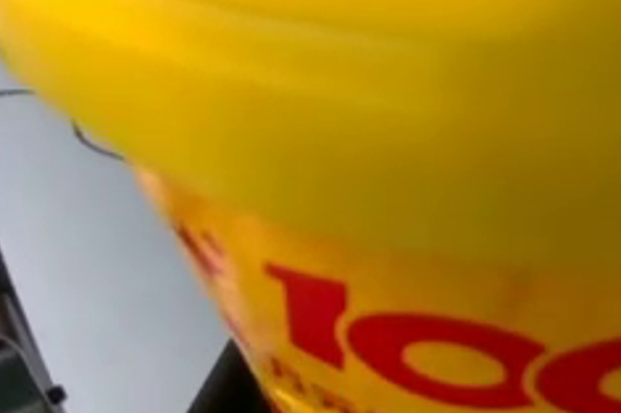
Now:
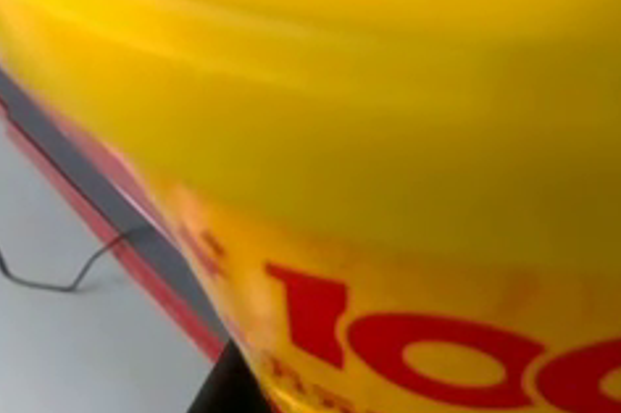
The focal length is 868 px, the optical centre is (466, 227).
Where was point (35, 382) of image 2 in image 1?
[96, 247]
